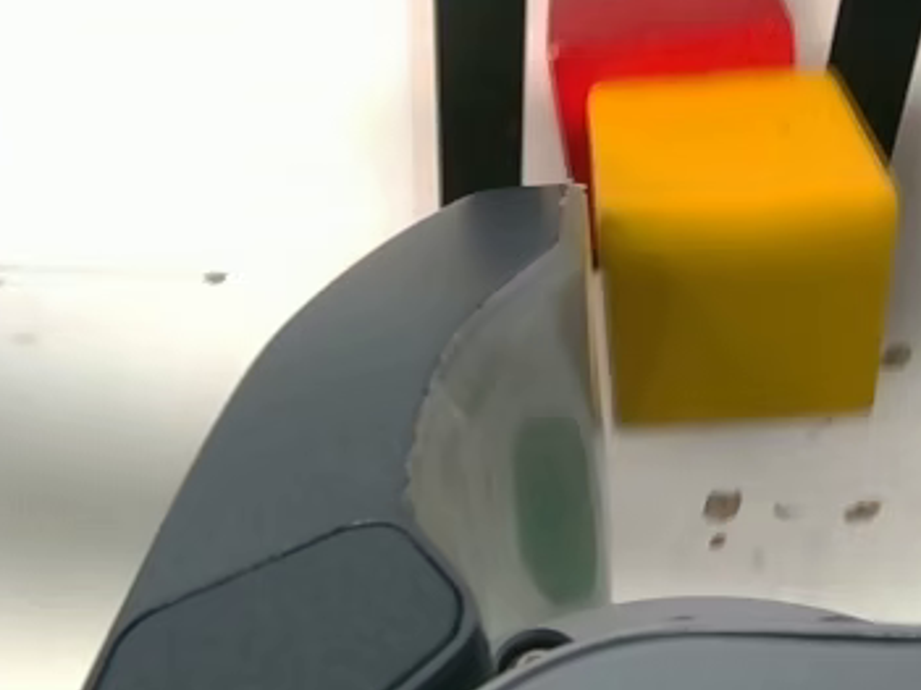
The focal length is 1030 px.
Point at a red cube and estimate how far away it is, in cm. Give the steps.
Pixel: (680, 14)
Edge pixels: (552, 80), (794, 49)
Span in pixels = sqrt((794 - 552)**2 + (80 - 49)**2) = 244 px
Real span ~ 4.0 cm
Depth = focal length * real span / span in pixels = 1030 * 4.0 / 244 = 16.9 cm
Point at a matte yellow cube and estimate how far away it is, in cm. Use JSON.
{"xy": [746, 192], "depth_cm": 13.7}
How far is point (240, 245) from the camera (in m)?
0.23
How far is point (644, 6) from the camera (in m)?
0.18
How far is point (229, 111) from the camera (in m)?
0.21
